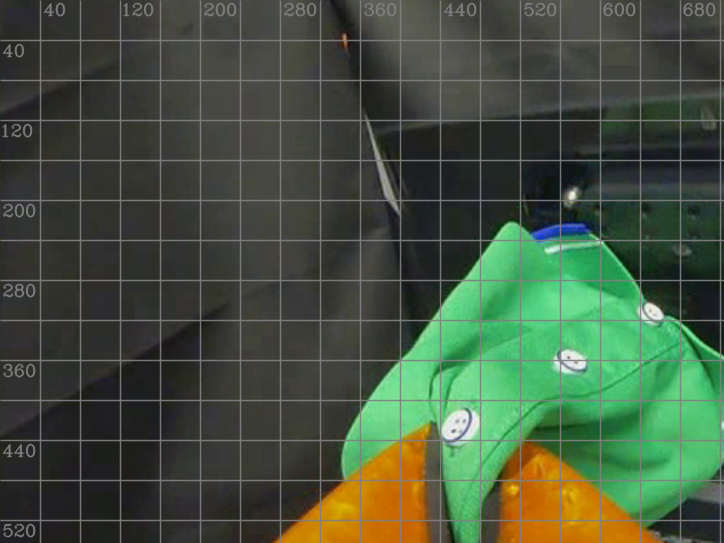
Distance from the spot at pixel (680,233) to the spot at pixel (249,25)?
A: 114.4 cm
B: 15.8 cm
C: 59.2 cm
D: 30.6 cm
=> C
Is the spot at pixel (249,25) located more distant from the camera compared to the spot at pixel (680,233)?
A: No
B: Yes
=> B
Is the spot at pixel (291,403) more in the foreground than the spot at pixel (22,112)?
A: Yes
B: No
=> B
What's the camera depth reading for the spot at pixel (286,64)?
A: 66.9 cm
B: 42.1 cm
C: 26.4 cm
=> A
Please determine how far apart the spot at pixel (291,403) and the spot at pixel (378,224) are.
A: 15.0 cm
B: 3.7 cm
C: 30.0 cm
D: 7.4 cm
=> C
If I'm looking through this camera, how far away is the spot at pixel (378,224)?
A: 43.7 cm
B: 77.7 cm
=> B
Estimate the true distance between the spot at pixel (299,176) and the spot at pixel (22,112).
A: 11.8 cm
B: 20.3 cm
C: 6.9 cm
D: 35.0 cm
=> D
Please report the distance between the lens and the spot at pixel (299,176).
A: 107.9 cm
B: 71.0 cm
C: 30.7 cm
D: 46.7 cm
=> B
